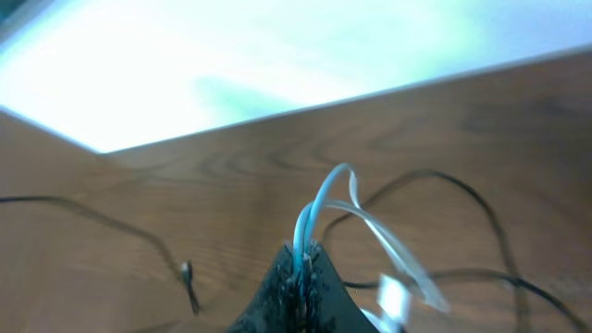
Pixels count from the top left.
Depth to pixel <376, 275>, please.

407 mm from the camera.

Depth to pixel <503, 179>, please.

382 mm from the camera.

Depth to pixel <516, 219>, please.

356 mm from the camera.

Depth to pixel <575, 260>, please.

316 mm from the camera.

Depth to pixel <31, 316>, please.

774 mm from the camera.

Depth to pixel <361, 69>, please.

494 mm from the camera.

